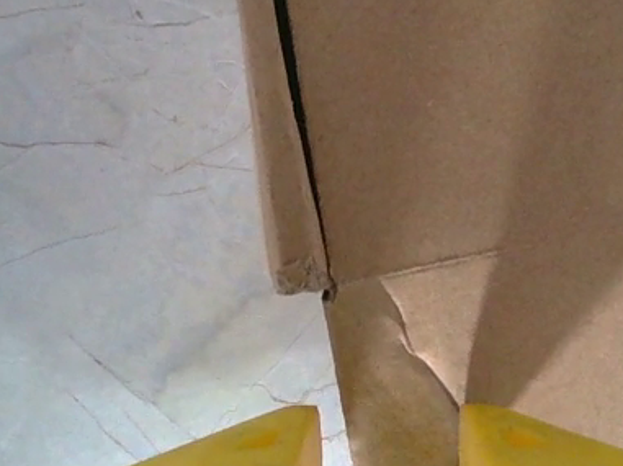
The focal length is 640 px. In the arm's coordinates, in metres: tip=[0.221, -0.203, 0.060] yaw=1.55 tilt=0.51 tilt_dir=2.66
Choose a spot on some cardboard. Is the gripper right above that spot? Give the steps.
Cardboard: at (579, 53)
Spot straight below the gripper: (336, 365)
Offset right in the picture ≈ 0.025 m
Offset up in the picture ≈ 0.055 m
Picture right, in the arm's axes = (cos(yaw), sin(yaw)) = (cos(1.55), sin(1.55)) = (0.021, 1.000)
Picture up, in the arm's axes = (-sin(yaw), cos(yaw)) = (-1.000, 0.021)
Move = offset right × picture right + offset up × picture up = 0.025 × (0.021, 1.000) + 0.055 × (-1.000, 0.021) = (-0.054, 0.026) m
Goal = tip + move = (0.221, -0.203) + (-0.054, 0.026) = (0.167, -0.177) m
Distance to move = √((-0.054)² + 0.026²) = 0.060 m
Lined up (within 0.02 m)? 0.060 ≥ 0.02, so no
